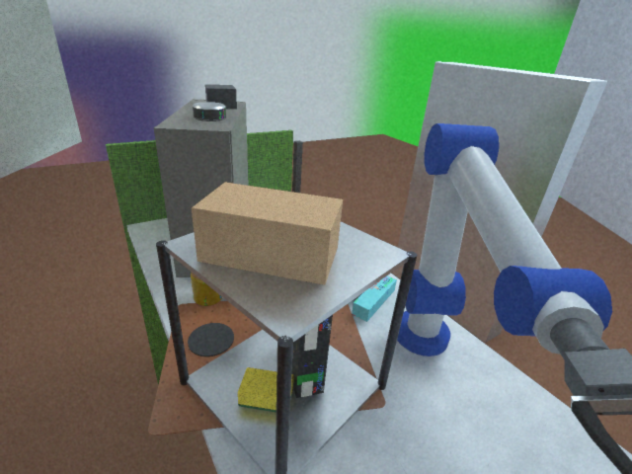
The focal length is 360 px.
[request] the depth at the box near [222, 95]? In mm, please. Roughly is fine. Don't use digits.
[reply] One thousand seventy-two millimetres
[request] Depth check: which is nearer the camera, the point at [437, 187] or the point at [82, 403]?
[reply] The point at [437, 187]
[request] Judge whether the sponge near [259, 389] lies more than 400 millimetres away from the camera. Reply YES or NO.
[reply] YES
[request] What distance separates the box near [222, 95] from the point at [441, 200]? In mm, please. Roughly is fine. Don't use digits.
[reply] Seven hundred twenty millimetres
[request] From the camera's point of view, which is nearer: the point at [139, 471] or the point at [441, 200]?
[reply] The point at [441, 200]
